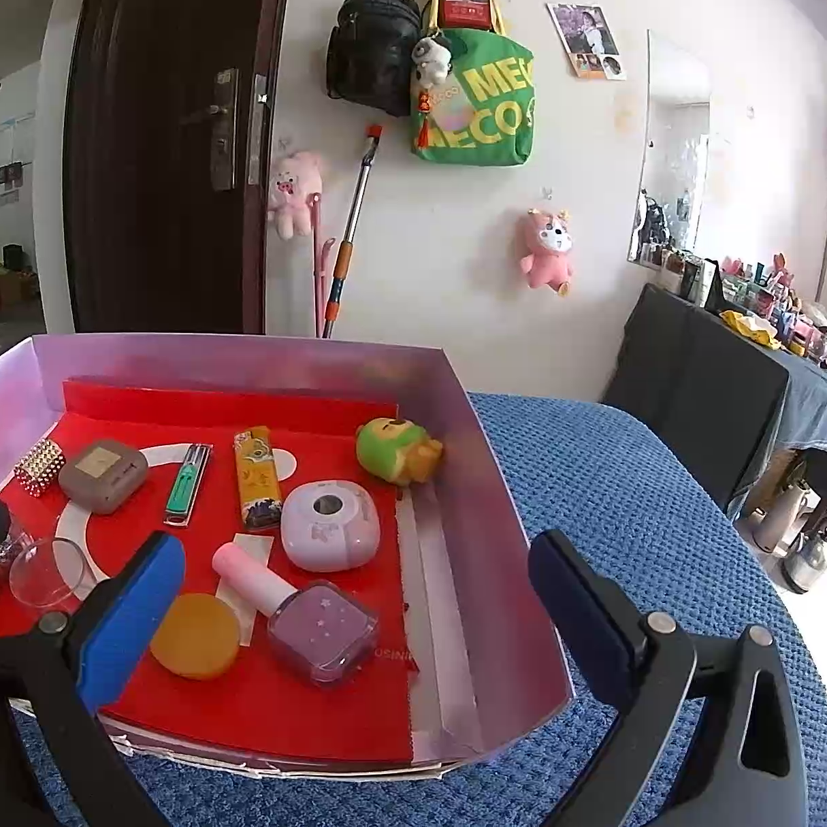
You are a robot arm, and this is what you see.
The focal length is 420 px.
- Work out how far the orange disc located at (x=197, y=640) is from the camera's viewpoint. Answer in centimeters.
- 13.5 centimeters.
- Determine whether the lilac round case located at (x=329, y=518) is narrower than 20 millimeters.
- No.
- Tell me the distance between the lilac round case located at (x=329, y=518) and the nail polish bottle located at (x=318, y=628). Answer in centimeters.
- 5.5 centimeters.
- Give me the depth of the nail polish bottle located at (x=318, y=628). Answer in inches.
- 5.6 inches.
